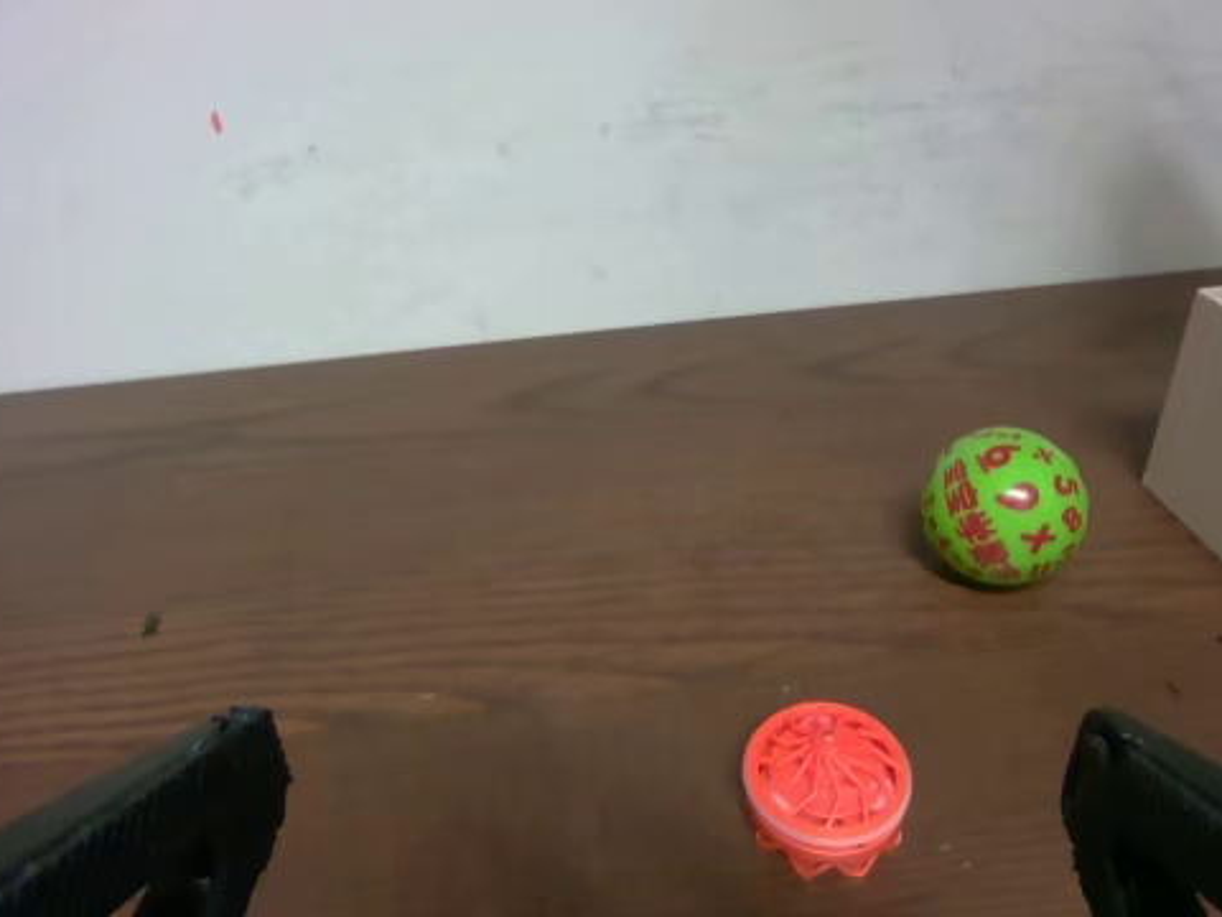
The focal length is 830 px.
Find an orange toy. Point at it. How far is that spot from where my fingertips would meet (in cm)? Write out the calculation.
Where the fingertips would meet: at (651, 753), depth ~ 9.5 cm
Orange toy: at (826, 762), depth ~ 26.0 cm
Ahead = object depth - fingertip depth = 26.0 - 9.5 = 16.5 cm
Right of the fingertips ~ 5.3 cm
Down from the fingertips ~ 6.2 cm
Straight-line distance = sqrt(ahead**2 + right**2 + down**2) = sqrt(16.5**2 + 5.3**2 + 6.2**2) = 18.4 cm
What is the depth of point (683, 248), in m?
0.577
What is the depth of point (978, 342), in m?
0.557
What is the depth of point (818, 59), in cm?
51.6
